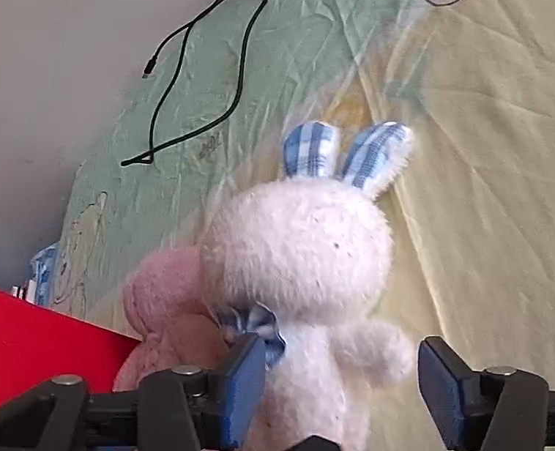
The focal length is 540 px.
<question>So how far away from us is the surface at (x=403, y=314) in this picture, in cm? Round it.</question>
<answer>22 cm.</answer>
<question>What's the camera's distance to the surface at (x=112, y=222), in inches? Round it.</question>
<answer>22 in.</answer>
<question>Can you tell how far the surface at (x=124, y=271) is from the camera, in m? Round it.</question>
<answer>0.49 m.</answer>
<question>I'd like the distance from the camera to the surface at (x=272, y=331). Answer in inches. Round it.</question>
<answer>8 in.</answer>
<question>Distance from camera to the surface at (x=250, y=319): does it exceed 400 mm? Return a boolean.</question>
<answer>False</answer>
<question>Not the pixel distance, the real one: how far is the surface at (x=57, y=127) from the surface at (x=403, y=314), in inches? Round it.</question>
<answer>26 in.</answer>
